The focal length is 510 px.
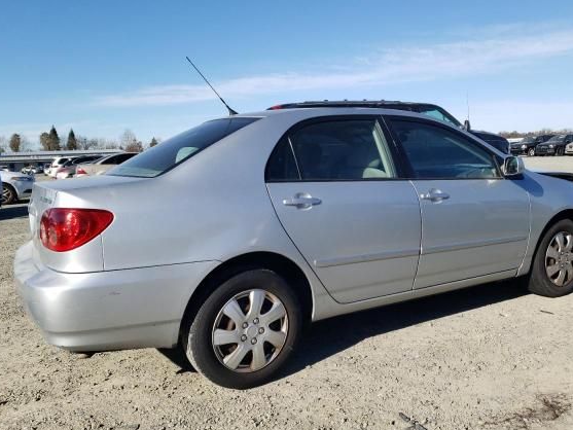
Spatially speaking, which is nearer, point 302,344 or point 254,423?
point 254,423

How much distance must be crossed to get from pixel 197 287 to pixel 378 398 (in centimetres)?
114

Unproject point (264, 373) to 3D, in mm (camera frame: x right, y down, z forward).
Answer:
(-123, 910, 2943)

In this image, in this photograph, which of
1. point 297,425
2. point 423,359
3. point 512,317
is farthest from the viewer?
point 512,317

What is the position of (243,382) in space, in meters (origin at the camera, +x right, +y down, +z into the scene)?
(-0.24, 0.94, 2.89)

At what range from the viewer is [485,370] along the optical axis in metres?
3.02

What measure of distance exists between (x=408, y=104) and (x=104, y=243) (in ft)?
22.8

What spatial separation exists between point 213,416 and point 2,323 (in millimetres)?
2329

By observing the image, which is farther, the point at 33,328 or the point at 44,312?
the point at 33,328

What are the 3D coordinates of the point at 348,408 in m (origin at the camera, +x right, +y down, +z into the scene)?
(0.32, 1.01, 2.66)

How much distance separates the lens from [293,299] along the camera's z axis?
9.87 ft

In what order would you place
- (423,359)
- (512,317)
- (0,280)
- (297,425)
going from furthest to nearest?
1. (0,280)
2. (512,317)
3. (423,359)
4. (297,425)

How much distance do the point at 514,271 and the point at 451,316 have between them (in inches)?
25.7

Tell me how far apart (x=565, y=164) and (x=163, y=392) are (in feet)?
83.6

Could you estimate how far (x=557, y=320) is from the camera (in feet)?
12.4

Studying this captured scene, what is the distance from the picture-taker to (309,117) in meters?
3.32

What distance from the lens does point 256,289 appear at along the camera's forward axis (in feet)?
9.43

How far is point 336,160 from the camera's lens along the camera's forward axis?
3310 mm

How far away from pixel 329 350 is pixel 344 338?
0.22 meters

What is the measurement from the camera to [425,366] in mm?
3104

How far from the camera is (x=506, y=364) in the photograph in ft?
10.1

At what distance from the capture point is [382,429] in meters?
2.47
